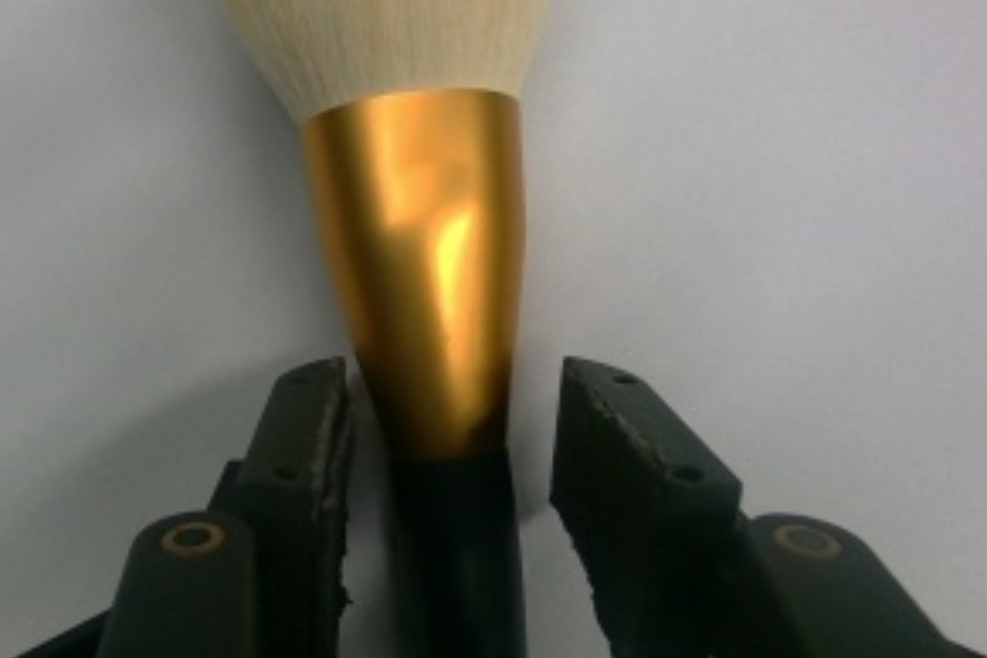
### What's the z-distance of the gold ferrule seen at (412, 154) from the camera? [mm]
78 millimeters, roughly.

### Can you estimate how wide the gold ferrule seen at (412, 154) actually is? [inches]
That'd be about 0.8 inches.

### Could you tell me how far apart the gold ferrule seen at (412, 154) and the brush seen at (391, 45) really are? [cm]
Close to 1.1 centimeters.

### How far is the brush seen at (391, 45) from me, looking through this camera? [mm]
Somewhere near 74 millimeters.

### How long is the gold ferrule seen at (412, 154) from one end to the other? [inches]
Somewhere around 1.6 inches.

